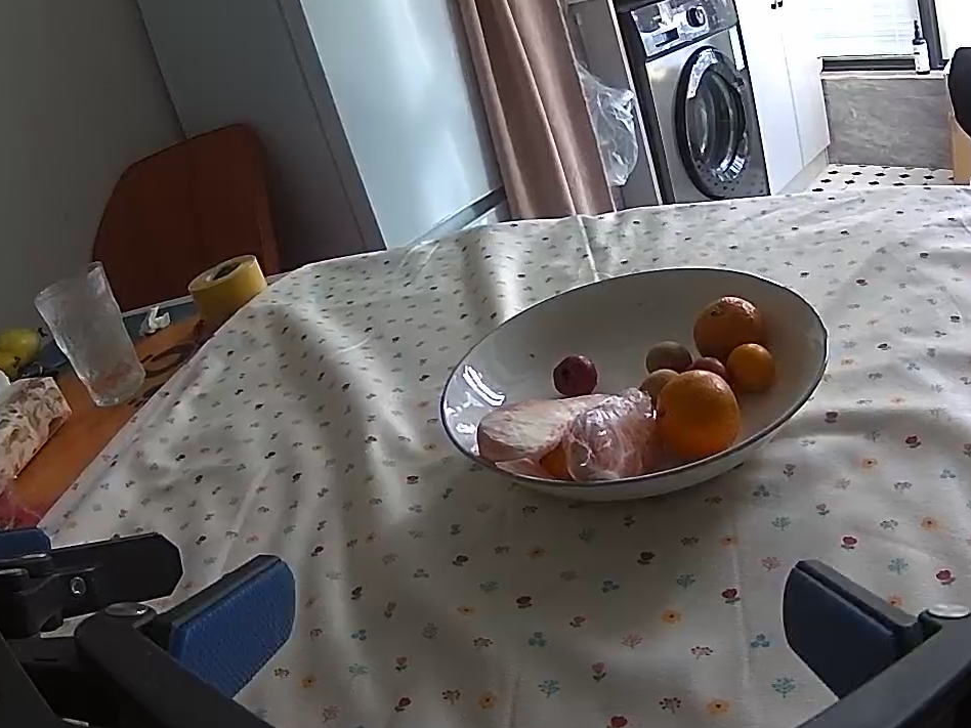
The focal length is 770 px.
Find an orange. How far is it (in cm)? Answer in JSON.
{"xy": [698, 414], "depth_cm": 34.3}
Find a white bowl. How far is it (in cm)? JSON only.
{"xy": [613, 322], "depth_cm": 47.5}
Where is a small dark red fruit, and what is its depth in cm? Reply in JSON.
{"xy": [573, 377], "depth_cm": 43.3}
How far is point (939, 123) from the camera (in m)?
2.376
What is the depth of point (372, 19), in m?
1.180
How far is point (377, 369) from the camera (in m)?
0.551
